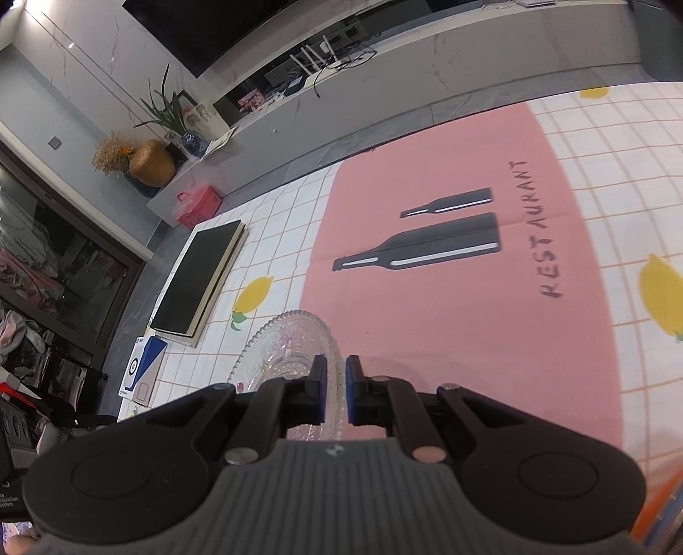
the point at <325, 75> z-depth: 1192mm.
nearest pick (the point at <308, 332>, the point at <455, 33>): The point at <308, 332>.
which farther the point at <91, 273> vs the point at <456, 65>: The point at <91, 273>.
